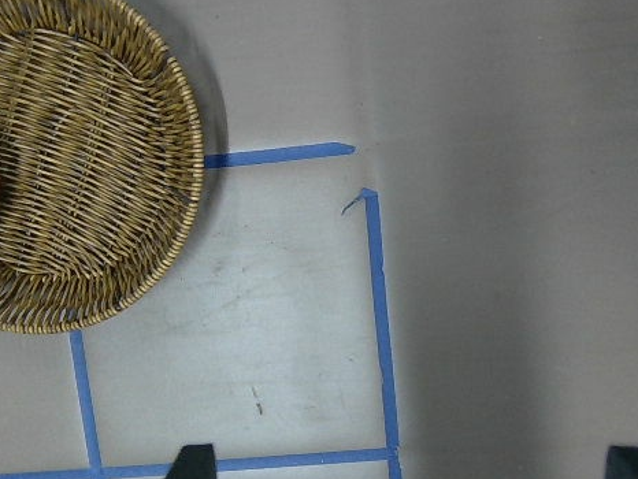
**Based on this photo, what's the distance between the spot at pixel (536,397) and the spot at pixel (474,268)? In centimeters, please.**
Straight line: 11cm.

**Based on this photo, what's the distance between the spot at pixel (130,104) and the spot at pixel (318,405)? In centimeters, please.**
Straight line: 26cm.

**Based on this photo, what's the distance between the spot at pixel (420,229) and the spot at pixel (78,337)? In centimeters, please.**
Straight line: 28cm.

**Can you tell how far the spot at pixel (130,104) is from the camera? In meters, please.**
Roughly 0.47m.

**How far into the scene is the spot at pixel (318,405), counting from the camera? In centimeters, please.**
About 49cm from the camera.

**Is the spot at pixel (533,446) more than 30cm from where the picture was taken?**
Yes

